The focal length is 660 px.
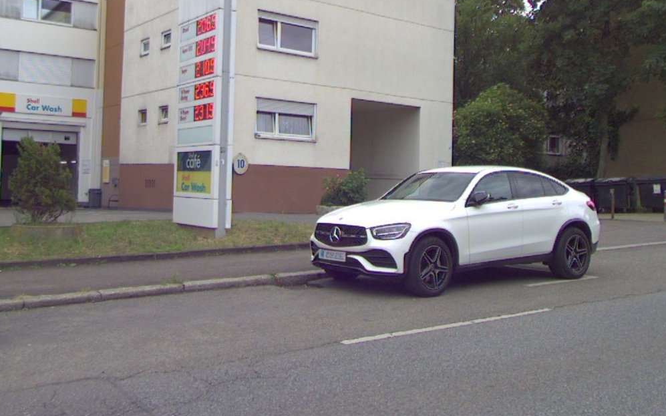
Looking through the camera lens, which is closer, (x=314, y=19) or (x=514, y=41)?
(x=314, y=19)

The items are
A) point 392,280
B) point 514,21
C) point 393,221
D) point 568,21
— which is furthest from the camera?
point 514,21

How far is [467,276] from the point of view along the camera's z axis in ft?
31.3

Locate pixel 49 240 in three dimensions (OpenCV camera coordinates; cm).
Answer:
(-449, 52, 997)

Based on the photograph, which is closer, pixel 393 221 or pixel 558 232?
pixel 393 221

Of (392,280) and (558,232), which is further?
(558,232)

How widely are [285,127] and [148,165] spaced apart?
19.5ft

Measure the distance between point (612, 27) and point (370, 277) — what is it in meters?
31.6

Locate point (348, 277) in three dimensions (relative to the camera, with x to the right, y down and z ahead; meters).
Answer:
(0.18, 0.92, 9.37)

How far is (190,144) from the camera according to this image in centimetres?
1238

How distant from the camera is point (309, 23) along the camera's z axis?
21860mm

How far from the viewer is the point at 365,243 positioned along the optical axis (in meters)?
8.32

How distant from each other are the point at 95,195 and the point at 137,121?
22.3ft

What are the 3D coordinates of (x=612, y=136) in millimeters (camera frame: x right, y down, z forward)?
(14035, -3594, 36077)

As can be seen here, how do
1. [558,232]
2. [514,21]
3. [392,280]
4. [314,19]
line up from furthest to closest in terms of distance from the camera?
[514,21] > [314,19] > [558,232] > [392,280]

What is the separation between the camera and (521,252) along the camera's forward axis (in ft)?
32.1

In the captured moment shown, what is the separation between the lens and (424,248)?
342 inches

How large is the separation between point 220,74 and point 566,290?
669cm

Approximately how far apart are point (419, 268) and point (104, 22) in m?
26.0

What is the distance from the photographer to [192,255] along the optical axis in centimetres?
1038

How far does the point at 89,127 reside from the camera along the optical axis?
29.8 meters

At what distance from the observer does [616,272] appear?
10312 mm

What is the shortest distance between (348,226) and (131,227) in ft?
14.8
